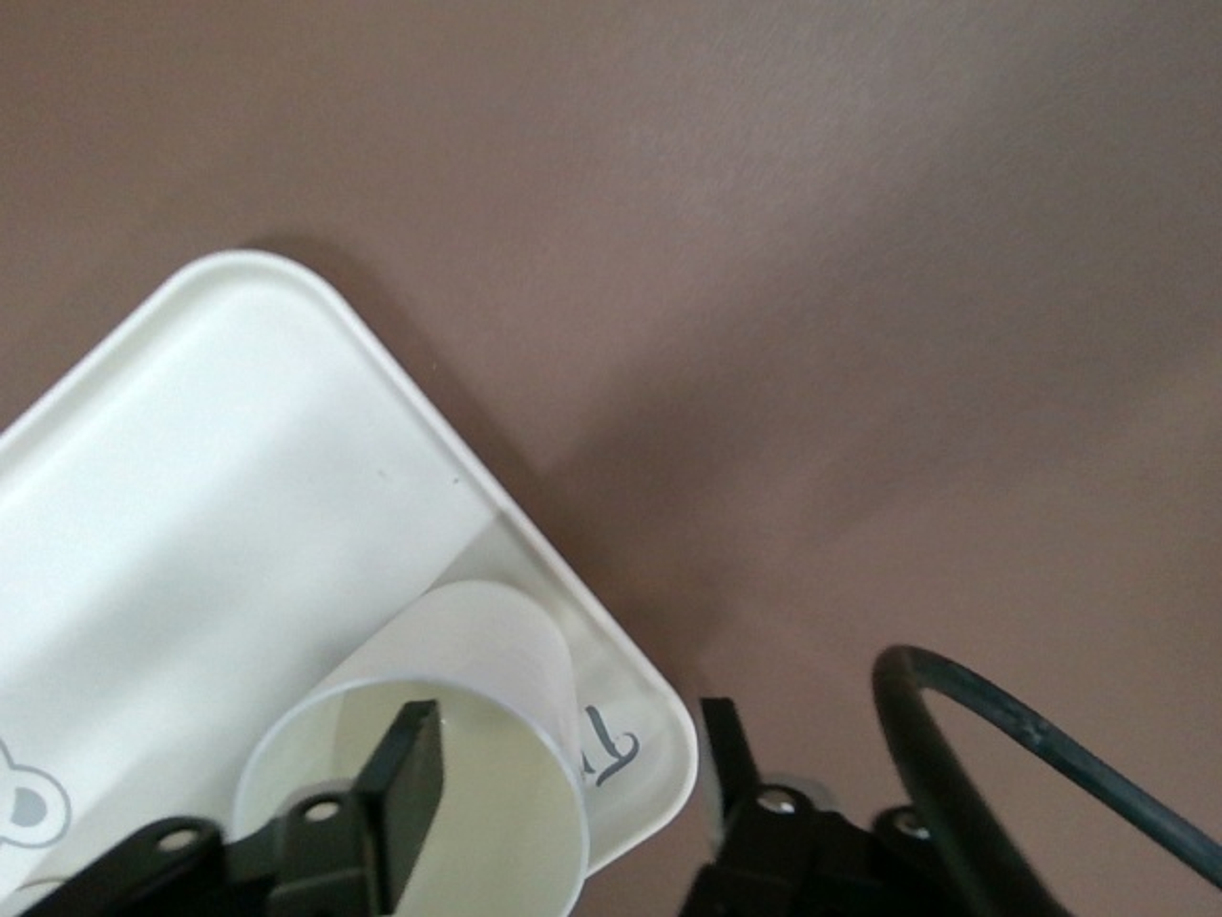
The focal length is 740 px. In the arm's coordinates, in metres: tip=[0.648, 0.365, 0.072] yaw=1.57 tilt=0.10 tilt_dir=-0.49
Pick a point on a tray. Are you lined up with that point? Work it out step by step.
Tray: pixel (212, 480)
Spot straight below the gripper: (566, 730)
Gap right in the picture ≈ -0.115 m
Gap up in the picture ≈ 0.043 m
Picture right, in the arm's axes = (cos(yaw), sin(yaw)) = (cos(1.57), sin(1.57)) = (0.001, 1.000)
Picture up, in the arm's axes = (-sin(yaw), cos(yaw)) = (-1.000, 0.001)
Move = gap right × picture right + gap up × picture up = -0.115 × (0.001, 1.000) + 0.043 × (-1.000, 0.001) = (-0.043, -0.115) m
New position = tip + move = (0.648, 0.365) + (-0.043, -0.115) = (0.605, 0.250) m
Length of the move = √((-0.043)² + (-0.115)²) = 0.123 m
Lined up (within 0.02 m)? 0.123 ≥ 0.02, so no
